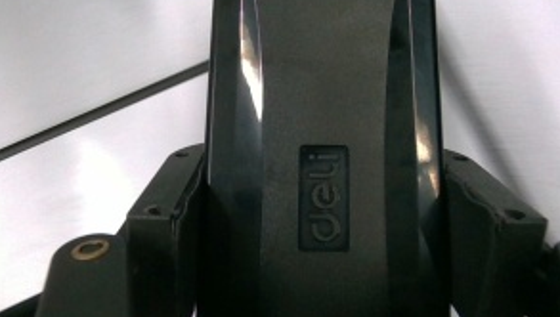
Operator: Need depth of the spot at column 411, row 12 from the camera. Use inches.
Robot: 3.2
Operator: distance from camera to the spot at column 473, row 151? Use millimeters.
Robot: 115
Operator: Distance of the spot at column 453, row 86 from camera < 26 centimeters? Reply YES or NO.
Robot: YES.
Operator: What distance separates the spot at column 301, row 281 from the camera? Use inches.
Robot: 2.9
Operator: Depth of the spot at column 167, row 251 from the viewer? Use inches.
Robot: 2.4
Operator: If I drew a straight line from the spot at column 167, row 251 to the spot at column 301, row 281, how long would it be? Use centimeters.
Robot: 2.5
